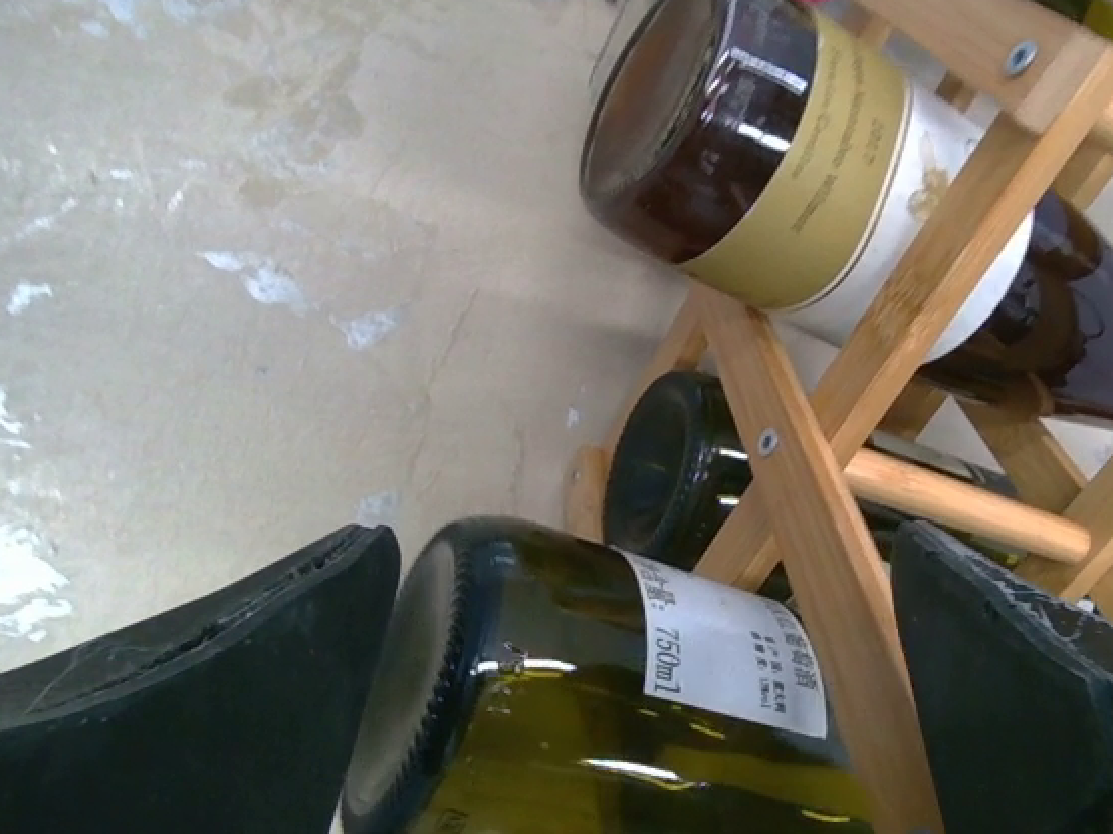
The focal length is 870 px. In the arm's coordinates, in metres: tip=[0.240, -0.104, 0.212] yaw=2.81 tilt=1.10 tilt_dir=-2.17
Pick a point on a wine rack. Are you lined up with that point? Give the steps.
Wine rack: at (816, 509)
Spot straight below the gripper: (603, 544)
Offset right in the picture ~ 0.052 m
Offset up in the picture ~ 0.008 m
Picture right, in the arm's axes = (cos(yaw), sin(yaw)) = (cos(2.81), sin(2.81)) = (-0.946, 0.326)
Picture up, in the arm's axes = (-sin(yaw), cos(yaw)) = (-0.326, -0.946)
Move = offset right * picture right + offset up * picture up = 0.052 * (-0.946, 0.326) + 0.008 * (-0.326, -0.946) = (-0.052, 0.009) m
Target = tip + move = (0.240, -0.104) + (-0.052, 0.009) = (0.188, -0.095) m
Length of the move = sqrt((-0.052)**2 + 0.009**2) = 0.053 m
Lined up (within 0.02 m)? 0.053 >= 0.02, so no
